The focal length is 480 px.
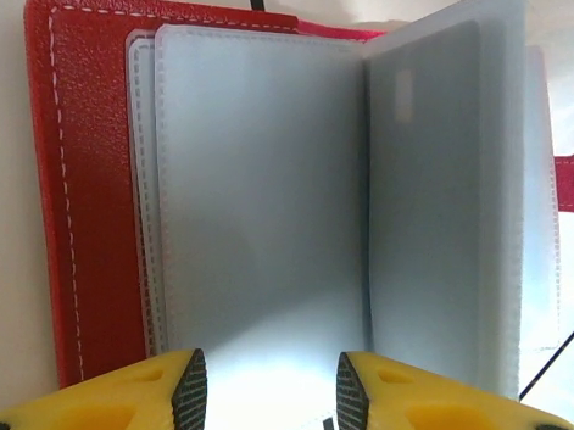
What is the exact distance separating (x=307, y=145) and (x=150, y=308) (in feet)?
0.163

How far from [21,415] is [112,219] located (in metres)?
0.034

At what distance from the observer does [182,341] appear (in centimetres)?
9.7

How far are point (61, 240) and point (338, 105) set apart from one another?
6.9 centimetres

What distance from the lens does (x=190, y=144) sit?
0.091 meters

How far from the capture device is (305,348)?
122 mm

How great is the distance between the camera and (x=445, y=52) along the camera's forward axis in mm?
98

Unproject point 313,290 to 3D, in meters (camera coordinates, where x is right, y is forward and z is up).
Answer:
(0.006, 0.120, -0.018)

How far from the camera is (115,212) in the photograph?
0.086 m

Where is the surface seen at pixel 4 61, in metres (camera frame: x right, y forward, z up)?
(-0.047, 0.077, 0.026)

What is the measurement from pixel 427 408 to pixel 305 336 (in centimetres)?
5.2

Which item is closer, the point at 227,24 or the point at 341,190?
the point at 227,24

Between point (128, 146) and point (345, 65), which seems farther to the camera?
point (345, 65)

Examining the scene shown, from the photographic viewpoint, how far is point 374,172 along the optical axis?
0.408 ft

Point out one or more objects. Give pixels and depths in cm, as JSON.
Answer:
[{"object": "open card holder", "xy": [90, 183], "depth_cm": 8.3}]

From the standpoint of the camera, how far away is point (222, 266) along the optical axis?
0.100 meters

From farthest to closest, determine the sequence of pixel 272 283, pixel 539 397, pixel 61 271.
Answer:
pixel 539 397, pixel 272 283, pixel 61 271

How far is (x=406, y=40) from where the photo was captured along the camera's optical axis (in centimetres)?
10.9
